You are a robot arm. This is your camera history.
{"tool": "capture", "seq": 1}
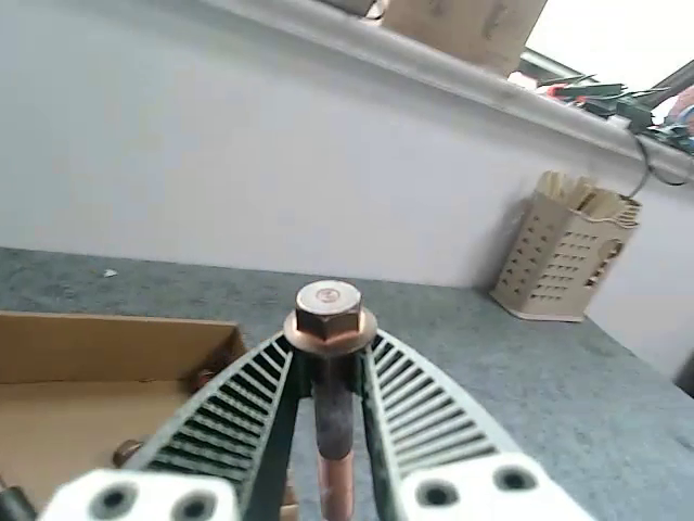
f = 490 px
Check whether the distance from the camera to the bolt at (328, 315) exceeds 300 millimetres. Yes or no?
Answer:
no
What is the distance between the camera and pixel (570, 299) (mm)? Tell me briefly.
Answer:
Depth: 674 millimetres.
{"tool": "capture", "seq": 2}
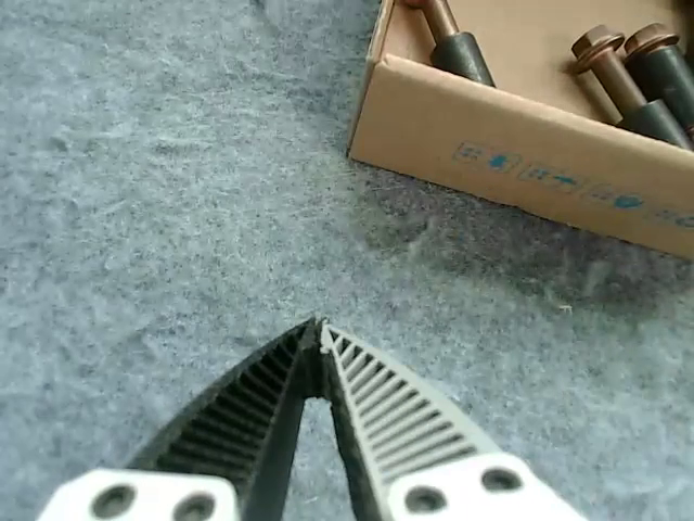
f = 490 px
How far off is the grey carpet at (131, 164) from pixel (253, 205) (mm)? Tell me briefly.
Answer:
~44 millimetres
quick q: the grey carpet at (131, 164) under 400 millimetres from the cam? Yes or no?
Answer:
yes
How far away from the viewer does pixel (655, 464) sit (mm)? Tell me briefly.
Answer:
158 millimetres from the camera.
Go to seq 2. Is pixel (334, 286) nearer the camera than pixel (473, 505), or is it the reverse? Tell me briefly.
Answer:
Pretty sure it's pixel (473, 505).
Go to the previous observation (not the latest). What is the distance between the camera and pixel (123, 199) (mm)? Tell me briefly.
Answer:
I'd estimate 439 millimetres.
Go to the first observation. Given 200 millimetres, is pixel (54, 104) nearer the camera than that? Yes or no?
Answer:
no
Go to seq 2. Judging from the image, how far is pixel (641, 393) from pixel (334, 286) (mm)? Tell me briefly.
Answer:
That's roughly 109 millimetres.
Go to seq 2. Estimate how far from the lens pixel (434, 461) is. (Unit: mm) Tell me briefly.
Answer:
Pixel (434, 461) sits about 81 millimetres away.
